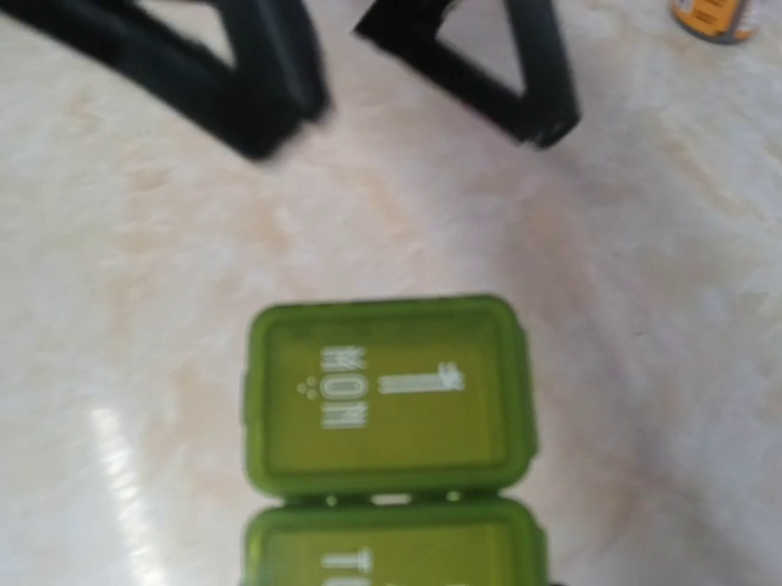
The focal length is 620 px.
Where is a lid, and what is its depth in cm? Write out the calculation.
Position in the image: (389, 396)
Endpoints: (245, 404), (529, 390)
Size in pixels = sqrt((529 - 245)^2 + (404 - 390)^2) = 284 px
Actual size ≈ 3.9 cm
Depth = focal length * actual size / size in pixels = 620 * 3.9 / 284 = 8.5 cm
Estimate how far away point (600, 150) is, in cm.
28.1
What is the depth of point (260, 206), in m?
0.277
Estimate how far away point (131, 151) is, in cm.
30.0
